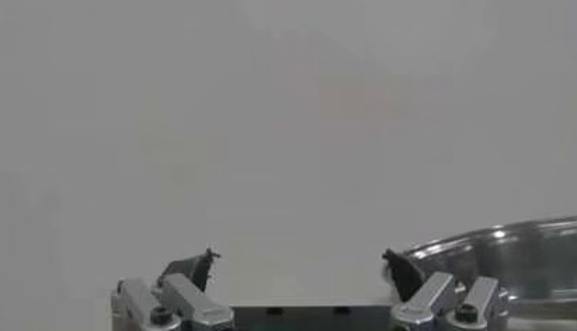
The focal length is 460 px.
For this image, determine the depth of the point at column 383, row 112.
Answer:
67.0 centimeters.
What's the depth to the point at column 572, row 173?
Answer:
71.2 centimeters.
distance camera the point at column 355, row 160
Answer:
66.5 centimeters.
